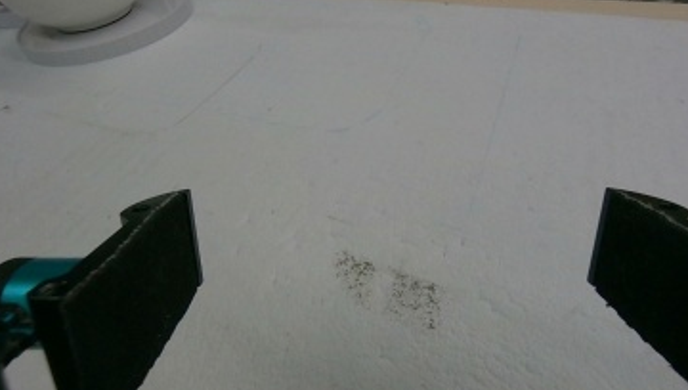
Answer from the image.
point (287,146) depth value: 260 millimetres
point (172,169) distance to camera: 257 millimetres
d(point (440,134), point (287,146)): 94 millimetres
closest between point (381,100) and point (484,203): point (484,203)
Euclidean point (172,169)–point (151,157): 22 millimetres
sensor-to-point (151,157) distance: 268 millimetres
